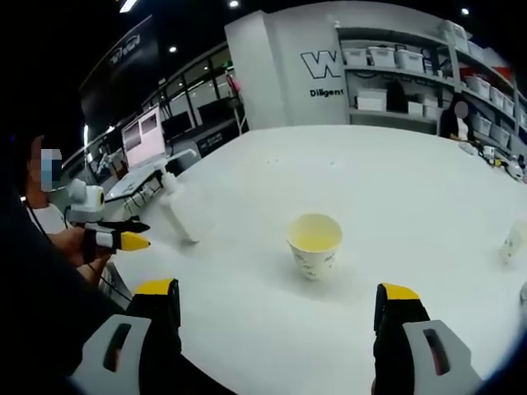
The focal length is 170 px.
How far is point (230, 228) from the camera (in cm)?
38.9
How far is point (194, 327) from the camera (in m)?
0.204
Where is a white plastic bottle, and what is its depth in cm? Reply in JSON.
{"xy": [182, 210], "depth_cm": 32.8}
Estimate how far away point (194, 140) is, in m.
2.115
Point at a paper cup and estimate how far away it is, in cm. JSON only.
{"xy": [314, 234], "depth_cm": 24.5}
